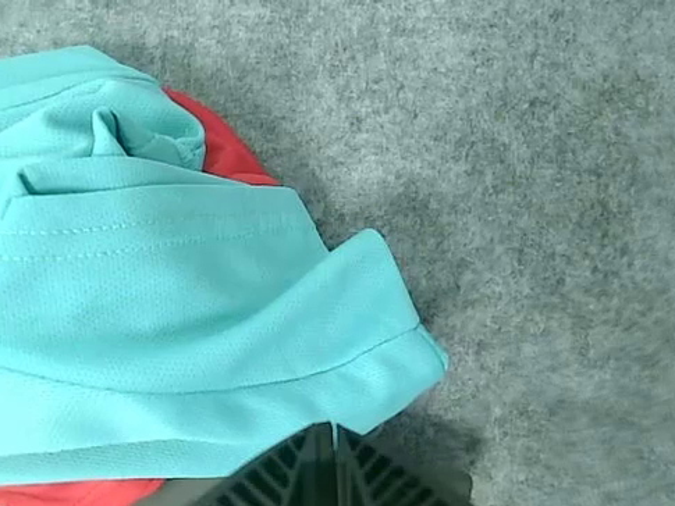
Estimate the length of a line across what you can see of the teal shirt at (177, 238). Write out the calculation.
Physical span: about 12.3 cm
Endpoints: (171, 101), (190, 477)
Apparent span = sqrt((190 - 171)^2 + (477 - 101)^2) = 376 px
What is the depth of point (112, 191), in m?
0.166
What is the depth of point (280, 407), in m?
0.199
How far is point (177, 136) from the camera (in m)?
0.201
